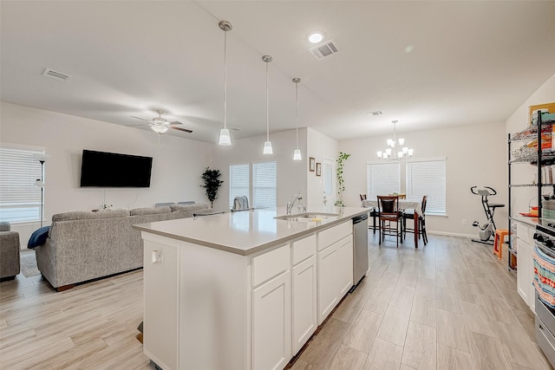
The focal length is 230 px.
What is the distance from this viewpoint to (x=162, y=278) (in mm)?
1573

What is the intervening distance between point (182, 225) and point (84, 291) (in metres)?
2.10

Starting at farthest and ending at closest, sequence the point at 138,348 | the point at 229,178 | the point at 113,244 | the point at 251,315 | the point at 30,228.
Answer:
the point at 229,178, the point at 30,228, the point at 113,244, the point at 138,348, the point at 251,315

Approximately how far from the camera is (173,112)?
4.56m

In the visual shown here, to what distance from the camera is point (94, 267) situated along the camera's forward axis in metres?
3.01

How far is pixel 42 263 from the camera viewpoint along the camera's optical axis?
3.08 m

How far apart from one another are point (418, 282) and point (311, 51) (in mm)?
3093

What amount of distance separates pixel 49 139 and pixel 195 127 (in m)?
2.79

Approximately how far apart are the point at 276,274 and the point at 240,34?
2.19m

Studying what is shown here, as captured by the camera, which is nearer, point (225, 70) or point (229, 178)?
point (225, 70)

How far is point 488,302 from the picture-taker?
246 cm

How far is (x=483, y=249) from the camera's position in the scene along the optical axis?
4.50 metres

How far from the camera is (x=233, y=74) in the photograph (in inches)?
121

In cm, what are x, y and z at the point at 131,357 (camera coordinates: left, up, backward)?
(109, -129, -173)

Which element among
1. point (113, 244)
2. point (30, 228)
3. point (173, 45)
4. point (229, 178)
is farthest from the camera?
point (229, 178)

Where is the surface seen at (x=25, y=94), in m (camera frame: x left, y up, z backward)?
(4.03, 1.46, -3.71)

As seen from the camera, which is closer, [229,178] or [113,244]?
[113,244]

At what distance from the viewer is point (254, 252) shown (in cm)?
120

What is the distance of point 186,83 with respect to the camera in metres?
3.31

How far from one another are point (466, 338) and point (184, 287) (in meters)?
2.26

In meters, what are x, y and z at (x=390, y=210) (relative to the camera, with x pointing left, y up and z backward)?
(-2.35, -0.54, -4.81)

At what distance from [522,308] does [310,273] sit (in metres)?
2.29

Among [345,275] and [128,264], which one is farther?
[128,264]
